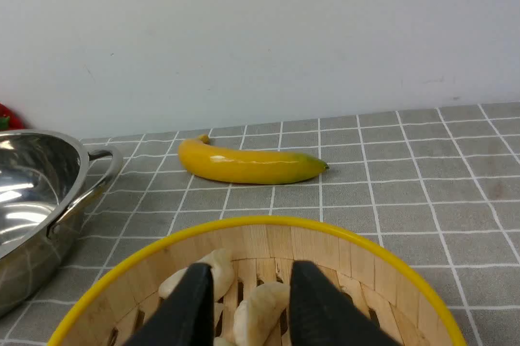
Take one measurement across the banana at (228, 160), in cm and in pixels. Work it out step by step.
Physical size ≈ 15.6 cm
Edge pixels: (178, 151), (312, 177)
Apparent size = sqrt((312 - 178)^2 + (177 - 151)^2) = 136 px
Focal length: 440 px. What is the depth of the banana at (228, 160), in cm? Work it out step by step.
Distance from the camera = focal length * physical size / apparent size = 440 * 15.6 / 136 = 50.5 cm
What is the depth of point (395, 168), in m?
0.45
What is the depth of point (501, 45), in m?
0.49
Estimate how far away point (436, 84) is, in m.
0.53
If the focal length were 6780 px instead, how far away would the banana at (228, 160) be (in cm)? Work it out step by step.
Distance from the camera = focal length * physical size / apparent size = 6780 * 15.6 / 136 = 777.7 cm
